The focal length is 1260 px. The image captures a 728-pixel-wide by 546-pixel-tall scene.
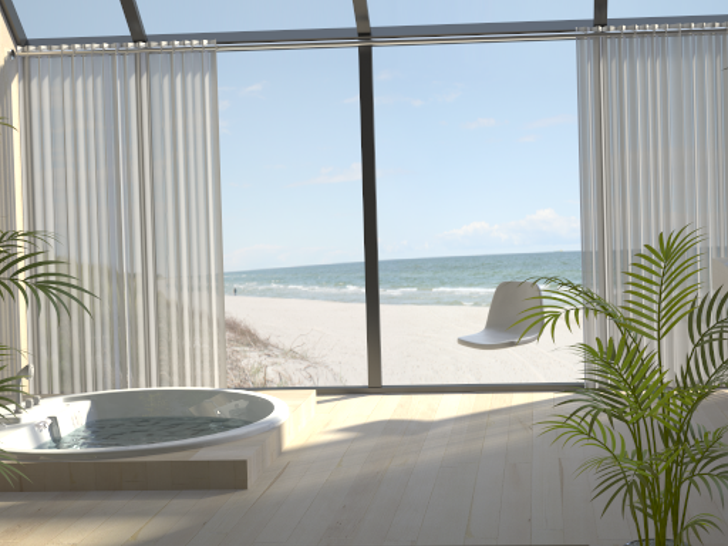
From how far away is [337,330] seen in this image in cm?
1774

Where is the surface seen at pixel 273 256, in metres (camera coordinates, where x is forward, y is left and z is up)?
(17.55, 1.24, 0.23)

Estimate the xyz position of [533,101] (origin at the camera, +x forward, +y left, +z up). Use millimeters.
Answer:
(17318, -2367, 2386)

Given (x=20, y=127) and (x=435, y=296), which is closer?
(x=20, y=127)

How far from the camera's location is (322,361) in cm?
1776

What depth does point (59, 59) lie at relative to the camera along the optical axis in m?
7.50

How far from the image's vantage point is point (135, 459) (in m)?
5.45

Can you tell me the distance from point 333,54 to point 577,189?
389cm

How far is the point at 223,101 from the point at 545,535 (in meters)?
13.4

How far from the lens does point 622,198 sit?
7.12m

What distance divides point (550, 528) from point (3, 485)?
93.8 inches

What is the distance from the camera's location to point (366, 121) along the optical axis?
24.2ft

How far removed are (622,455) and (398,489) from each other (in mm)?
1827

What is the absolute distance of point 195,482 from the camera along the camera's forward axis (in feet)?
17.7

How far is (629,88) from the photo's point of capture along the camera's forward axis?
7060mm

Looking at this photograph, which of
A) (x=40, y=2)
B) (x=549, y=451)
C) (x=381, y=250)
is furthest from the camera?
(x=381, y=250)

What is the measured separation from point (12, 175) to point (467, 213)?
10668mm

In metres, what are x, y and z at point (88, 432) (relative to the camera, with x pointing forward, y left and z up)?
(6.60, 1.40, -0.81)

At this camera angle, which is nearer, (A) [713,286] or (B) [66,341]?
(A) [713,286]

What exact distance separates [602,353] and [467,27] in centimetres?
418

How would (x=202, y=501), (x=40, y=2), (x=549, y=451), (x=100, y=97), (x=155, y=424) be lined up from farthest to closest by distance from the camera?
(x=40, y=2), (x=100, y=97), (x=155, y=424), (x=549, y=451), (x=202, y=501)

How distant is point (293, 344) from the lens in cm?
1768

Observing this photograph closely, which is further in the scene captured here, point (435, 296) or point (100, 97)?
point (435, 296)
